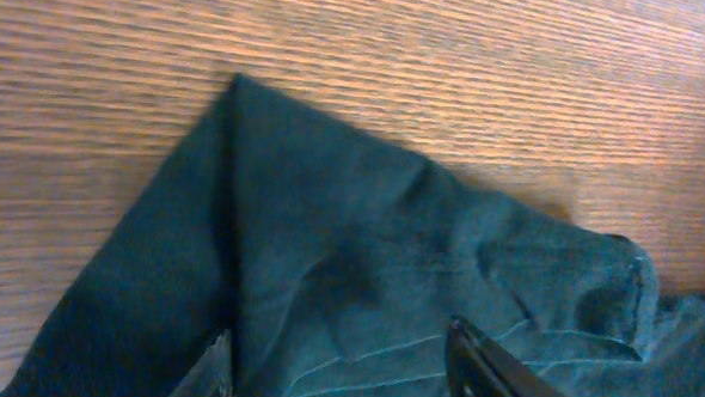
**Question:** Given the surface at <559, 366> and the surface at <245, 104>, return the one closer to the camera.
**Answer:** The surface at <245, 104>

**Question:** Depth reading at the surface at <46, 214>? Round it.
**Answer:** ~8 centimeters

**Question:** Estimate the real-world distance between the surface at <245, 104> and the surface at <191, 166>. Round it.
**Answer:** ~2 centimeters

**Question:** How far away from the viewer does the surface at <596, 79> sit? Round it.
**Answer:** ~15 centimeters

**Question:** between the surface at <508, 234> and the surface at <191, 166> which is further from camera
**Answer:** The surface at <508, 234>

**Question:** Estimate how far from the lens the surface at <267, 292> is. Round it.
**Answer:** ~10 centimeters

